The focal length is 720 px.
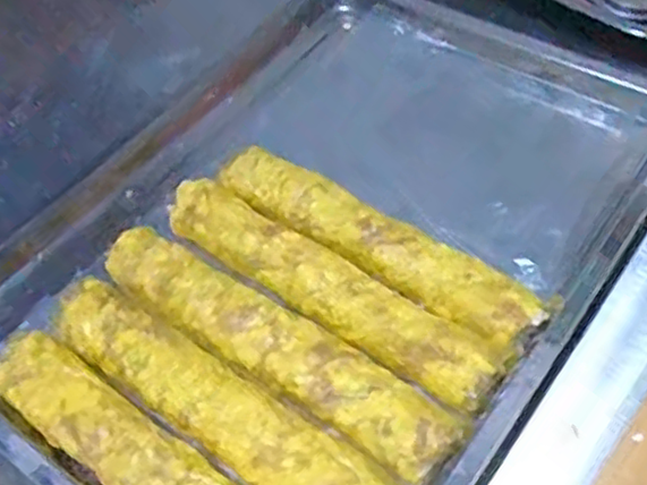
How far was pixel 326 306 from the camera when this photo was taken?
40.3cm

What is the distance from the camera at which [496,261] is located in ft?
1.402

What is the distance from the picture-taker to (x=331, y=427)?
373 mm

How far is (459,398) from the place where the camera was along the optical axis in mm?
363

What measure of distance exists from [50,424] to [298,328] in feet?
0.444

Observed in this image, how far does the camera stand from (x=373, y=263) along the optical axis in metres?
0.419

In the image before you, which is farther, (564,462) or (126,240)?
(126,240)

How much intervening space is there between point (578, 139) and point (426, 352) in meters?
0.202

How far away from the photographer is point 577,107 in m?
0.495

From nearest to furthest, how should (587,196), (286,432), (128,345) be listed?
1. (286,432)
2. (128,345)
3. (587,196)

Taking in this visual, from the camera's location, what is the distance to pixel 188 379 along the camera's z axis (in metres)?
0.379

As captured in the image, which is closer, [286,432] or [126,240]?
[286,432]

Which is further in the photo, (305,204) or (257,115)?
(257,115)

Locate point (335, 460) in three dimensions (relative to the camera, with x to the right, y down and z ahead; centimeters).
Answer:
(0.6, 10.5, 34.3)

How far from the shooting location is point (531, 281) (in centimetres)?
41.4

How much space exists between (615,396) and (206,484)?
0.718 feet

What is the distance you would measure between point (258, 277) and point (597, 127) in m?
0.250

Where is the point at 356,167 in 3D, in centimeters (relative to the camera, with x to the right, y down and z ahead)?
(2.3, -5.2, 49.8)

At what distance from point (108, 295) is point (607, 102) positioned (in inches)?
13.99

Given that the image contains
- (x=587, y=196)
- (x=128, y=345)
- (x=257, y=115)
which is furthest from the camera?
(x=257, y=115)

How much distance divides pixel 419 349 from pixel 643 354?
0.131 meters

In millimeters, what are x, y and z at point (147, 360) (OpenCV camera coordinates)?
(-92, 63, 390)

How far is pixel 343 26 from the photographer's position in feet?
1.919
